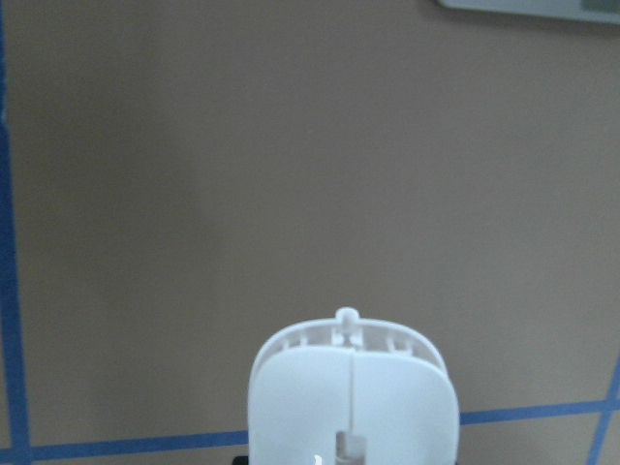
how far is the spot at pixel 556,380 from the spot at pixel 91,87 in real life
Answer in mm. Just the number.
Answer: 378
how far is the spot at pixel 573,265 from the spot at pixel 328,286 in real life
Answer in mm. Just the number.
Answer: 182
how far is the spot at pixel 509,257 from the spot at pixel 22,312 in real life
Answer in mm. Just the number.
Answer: 309
